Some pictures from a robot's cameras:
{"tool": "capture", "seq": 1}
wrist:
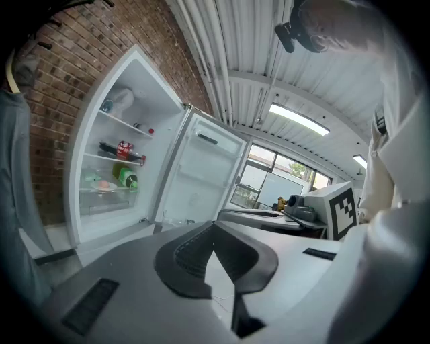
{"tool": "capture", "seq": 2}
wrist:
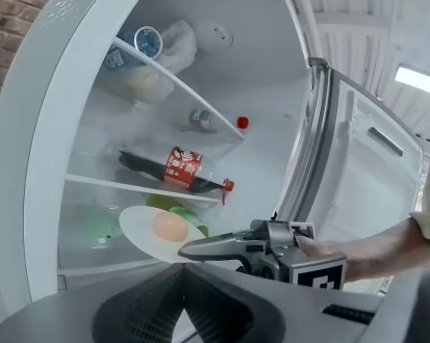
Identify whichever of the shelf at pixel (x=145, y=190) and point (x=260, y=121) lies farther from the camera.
point (x=260, y=121)
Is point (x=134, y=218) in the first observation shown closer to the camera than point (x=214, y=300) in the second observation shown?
no
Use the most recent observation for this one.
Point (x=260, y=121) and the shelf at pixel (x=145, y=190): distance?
0.38 metres
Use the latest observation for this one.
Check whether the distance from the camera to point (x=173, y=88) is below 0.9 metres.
yes
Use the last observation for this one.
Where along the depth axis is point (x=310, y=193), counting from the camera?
0.36 metres
